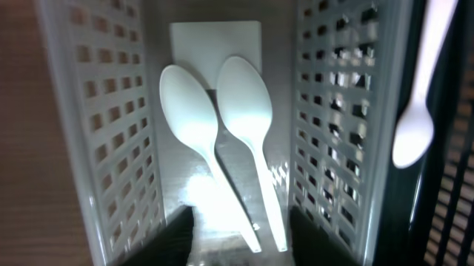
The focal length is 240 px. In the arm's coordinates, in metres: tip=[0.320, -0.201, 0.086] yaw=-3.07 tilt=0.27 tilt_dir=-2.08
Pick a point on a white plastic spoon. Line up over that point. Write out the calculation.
White plastic spoon: at (415, 130)
Where the gripper would land: (219, 149)
Offset right in the image: about 0.158 m
Offset up in the image: about 0.014 m
Image right, in the arm's axes = (cos(yaw), sin(yaw)) = (cos(-3.07), sin(-3.07)) = (-0.997, -0.072)
Image up, in the arm's axes = (-sin(yaw), cos(yaw)) = (0.072, -0.997)
Move = offset right * image right + offset up * image up = 0.158 * (-0.997, -0.072) + 0.014 * (0.072, -0.997) = (-0.157, -0.025) m
New position = tip + move = (0.320, -0.201) + (-0.157, -0.025) = (0.163, -0.226) m
Distance to move = sqrt((-0.157)^2 + (-0.025)^2) = 0.159 m
Already lined up (within 0.02 m)? 0.159 >= 0.02, so no
